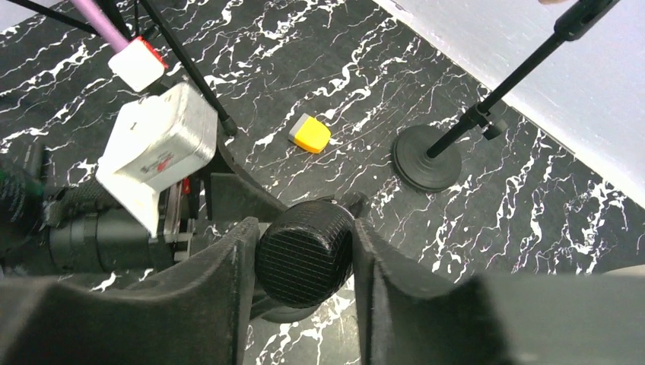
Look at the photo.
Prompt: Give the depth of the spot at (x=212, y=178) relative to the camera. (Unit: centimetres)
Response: 25.3 cm, roughly.

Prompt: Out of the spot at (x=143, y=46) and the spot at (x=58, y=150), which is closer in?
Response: Pretty sure it's the spot at (x=143, y=46).

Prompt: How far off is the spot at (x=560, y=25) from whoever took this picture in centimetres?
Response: I'd say 26.9 cm.

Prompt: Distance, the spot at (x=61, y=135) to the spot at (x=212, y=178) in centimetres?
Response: Approximately 32.1 cm.

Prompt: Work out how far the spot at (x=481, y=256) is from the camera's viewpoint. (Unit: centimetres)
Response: Close to 47.7 cm.

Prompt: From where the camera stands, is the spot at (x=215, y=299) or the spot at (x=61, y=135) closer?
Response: That would be the spot at (x=215, y=299).

